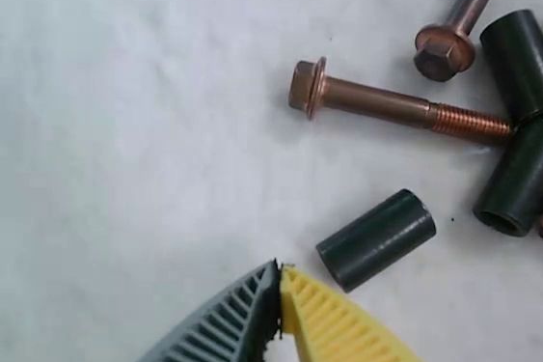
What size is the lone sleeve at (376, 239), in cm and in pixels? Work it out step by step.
Real size ≈ 3.6 cm
Edge pixels: (329, 270), (426, 207)
Size in pixels = sqrt((426 - 329)^2 + (270 - 207)^2) = 116 px
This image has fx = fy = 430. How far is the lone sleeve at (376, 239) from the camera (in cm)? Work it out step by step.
Distance = focal length * real size / size in pixels = 430 * 3.6 / 116 = 13.3 cm
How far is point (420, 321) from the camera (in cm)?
13.6
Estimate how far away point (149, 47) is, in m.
0.161
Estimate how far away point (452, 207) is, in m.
0.142
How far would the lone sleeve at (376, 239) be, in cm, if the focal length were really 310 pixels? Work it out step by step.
Distance = focal length * real size / size in pixels = 310 * 3.6 / 116 = 9.6 cm
